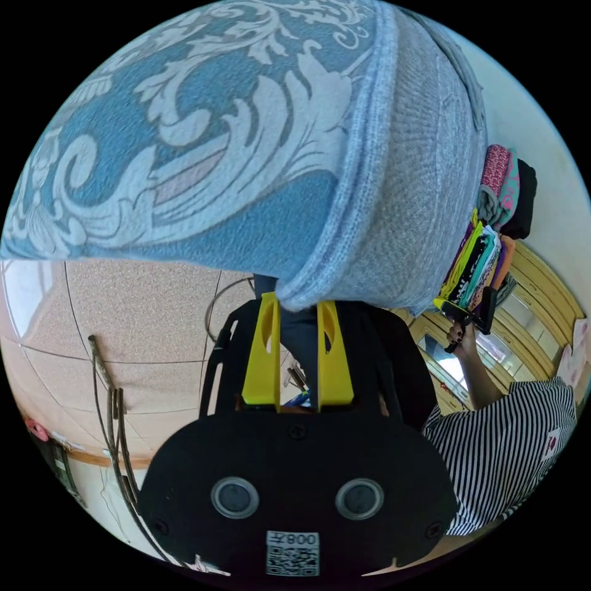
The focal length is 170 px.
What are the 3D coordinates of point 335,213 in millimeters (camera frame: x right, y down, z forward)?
(20, -45, 81)

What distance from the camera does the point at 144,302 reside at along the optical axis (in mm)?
559

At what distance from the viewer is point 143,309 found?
0.570 m

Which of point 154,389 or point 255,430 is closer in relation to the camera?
point 255,430

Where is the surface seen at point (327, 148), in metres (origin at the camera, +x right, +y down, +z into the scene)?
(0.015, -0.074, 0.064)

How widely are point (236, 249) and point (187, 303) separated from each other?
77.3 cm

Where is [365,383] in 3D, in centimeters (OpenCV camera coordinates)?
(2.9, 3.6, 6.6)

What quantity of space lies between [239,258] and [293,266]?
0.098 ft

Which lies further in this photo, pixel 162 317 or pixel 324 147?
pixel 162 317

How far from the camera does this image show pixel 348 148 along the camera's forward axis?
6.7 cm

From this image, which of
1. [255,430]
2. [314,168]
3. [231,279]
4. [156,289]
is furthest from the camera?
[231,279]

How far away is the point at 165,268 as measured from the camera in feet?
1.791

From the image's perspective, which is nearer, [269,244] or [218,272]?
[269,244]

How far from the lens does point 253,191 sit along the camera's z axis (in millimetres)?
60

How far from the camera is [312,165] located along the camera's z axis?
6.5 cm

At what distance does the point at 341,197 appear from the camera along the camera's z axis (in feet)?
0.253

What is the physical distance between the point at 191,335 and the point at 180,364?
262mm

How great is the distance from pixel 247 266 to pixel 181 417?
189.6 cm

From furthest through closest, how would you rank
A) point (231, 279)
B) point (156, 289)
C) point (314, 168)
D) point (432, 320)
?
1. point (432, 320)
2. point (231, 279)
3. point (156, 289)
4. point (314, 168)

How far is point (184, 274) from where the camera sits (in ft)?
2.013

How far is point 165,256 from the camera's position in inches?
2.61

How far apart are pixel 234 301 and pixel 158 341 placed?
46.0cm

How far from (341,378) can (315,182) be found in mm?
90
